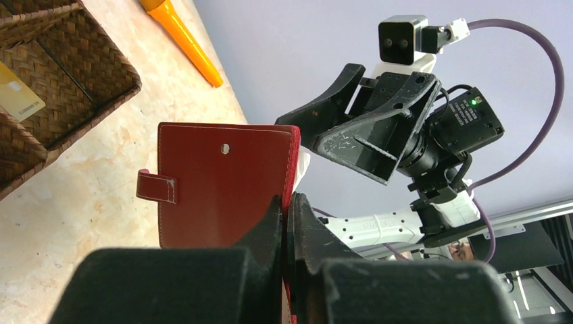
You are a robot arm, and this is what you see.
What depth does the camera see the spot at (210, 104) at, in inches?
The depth is 25.5 inches.
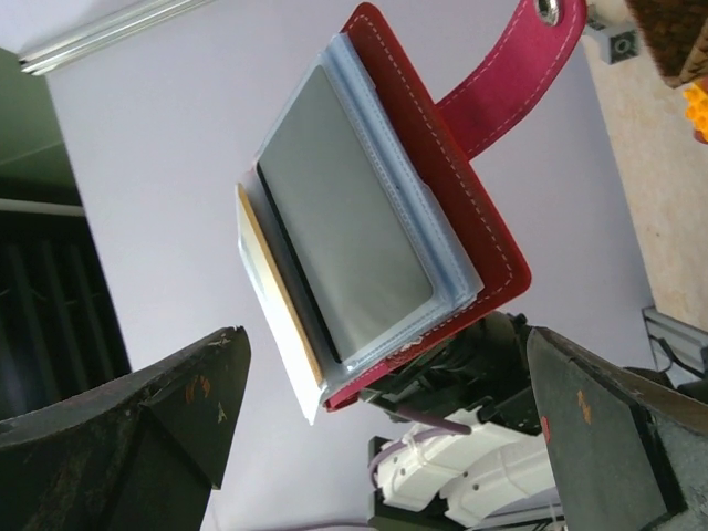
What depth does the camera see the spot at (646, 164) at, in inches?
The depth is 21.9 inches.
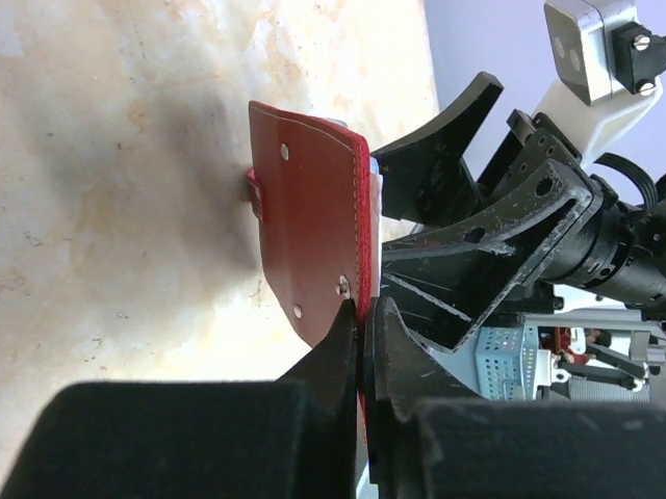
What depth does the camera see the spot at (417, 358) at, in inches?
The depth is 3.9 inches.
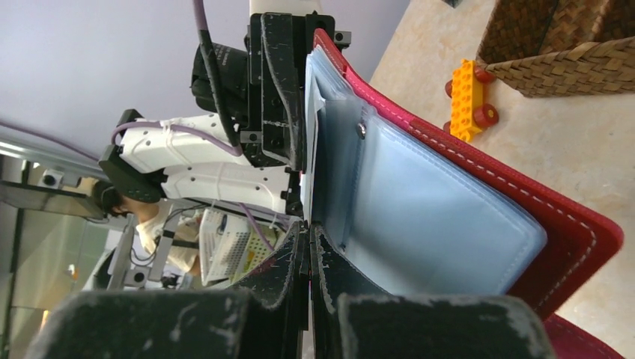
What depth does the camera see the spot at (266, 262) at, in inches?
The depth is 3.7 inches.
